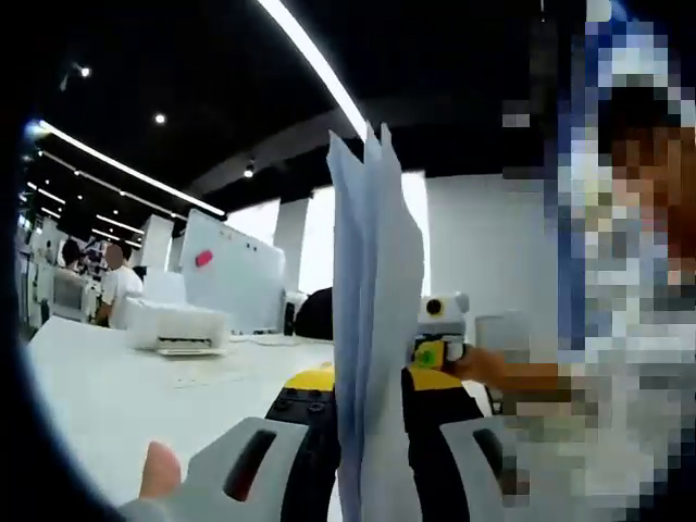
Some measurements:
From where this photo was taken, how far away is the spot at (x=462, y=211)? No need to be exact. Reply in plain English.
Relative to the camera, the spot at (x=462, y=211) sits at a depth of 2.4 m.
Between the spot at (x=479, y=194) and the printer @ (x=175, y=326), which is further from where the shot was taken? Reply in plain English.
Between the printer @ (x=175, y=326) and the spot at (x=479, y=194), the greater distance from the camera belongs to the spot at (x=479, y=194).
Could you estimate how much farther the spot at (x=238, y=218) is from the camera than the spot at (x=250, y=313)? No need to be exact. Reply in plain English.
Relative to the camera, the spot at (x=238, y=218) is deeper than the spot at (x=250, y=313) by 2.8 m.
